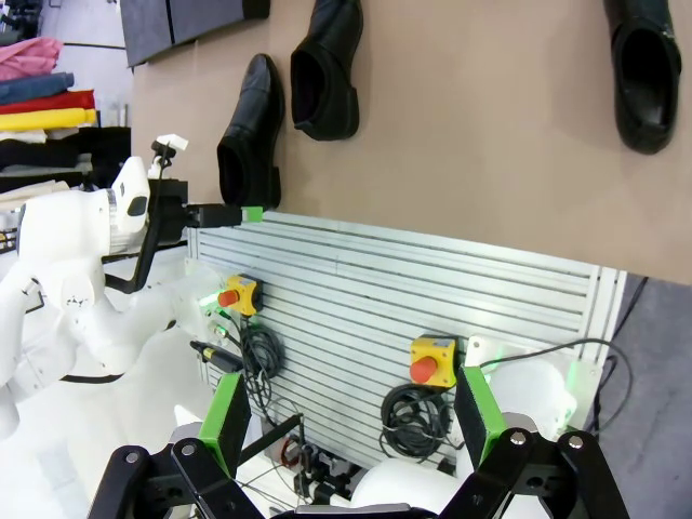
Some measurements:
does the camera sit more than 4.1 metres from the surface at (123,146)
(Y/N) N.
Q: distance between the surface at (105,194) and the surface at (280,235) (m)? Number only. 0.472
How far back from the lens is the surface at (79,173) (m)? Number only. 1.601
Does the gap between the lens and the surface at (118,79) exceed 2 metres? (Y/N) Y.
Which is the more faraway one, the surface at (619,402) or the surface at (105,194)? surface at (619,402)
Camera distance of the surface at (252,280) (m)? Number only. 0.952
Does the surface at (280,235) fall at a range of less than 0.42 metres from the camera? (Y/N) N.
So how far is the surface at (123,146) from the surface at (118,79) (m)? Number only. 1.310
